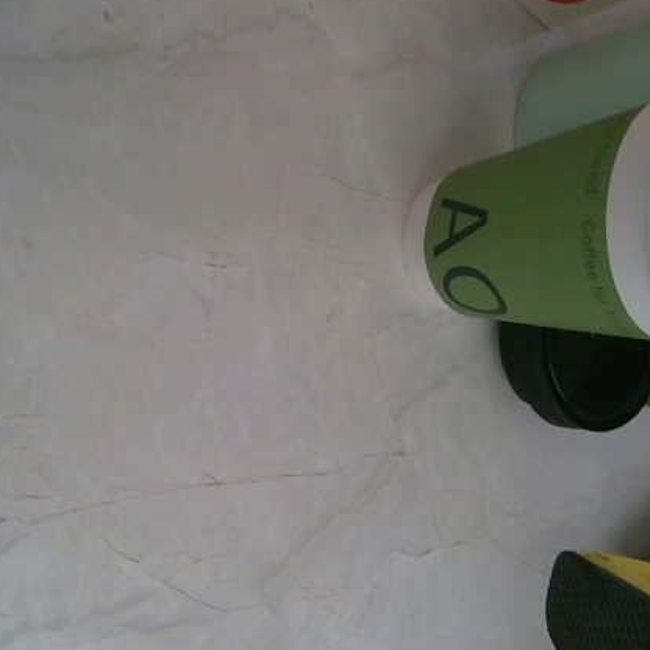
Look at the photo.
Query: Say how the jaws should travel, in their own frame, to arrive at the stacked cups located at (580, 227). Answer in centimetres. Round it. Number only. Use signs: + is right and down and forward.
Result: [+11, -2, +13]
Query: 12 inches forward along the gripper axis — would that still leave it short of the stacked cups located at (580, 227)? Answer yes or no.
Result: No
